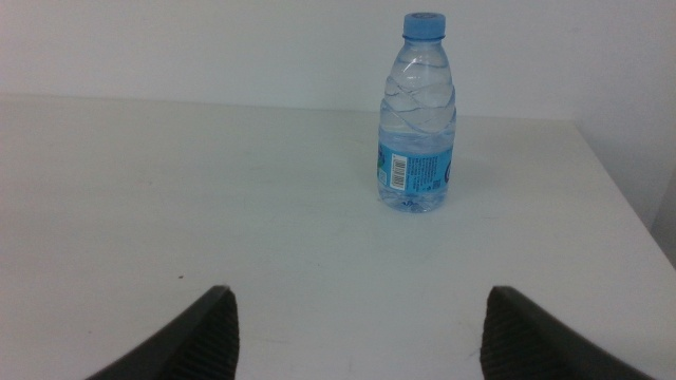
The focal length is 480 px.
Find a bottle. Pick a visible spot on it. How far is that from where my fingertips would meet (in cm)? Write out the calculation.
Where the fingertips would meet: at (364, 316), depth ≈ 11.9 cm
Bottle: at (416, 114), depth ≈ 37.7 cm
Forward = object depth - fingertip depth = 37.7 - 11.9 = 25.8 cm
Right of the fingertips ≈ 5.5 cm
Down from the fingertips ≈ -9.1 cm
Total distance = √(forward² + right² + down²) = √(25.8² + 5.5² + (-9.1)²) = 27.9 cm
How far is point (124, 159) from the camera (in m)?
0.523
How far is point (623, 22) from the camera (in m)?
0.544
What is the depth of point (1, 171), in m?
0.495
